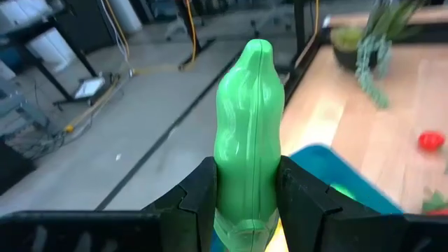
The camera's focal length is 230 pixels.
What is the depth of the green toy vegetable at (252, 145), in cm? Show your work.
Real size ≈ 2.8 cm
Edges: (214, 144), (280, 147)
Apparent size = √((280 - 214)² + (147 - 144)²) = 66 px
Distance from the camera = focal length · real size / apparent size = 230 · 2.8 / 66 = 9.8 cm
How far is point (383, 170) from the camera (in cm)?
29.3
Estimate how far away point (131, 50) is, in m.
3.749
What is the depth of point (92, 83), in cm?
293.1
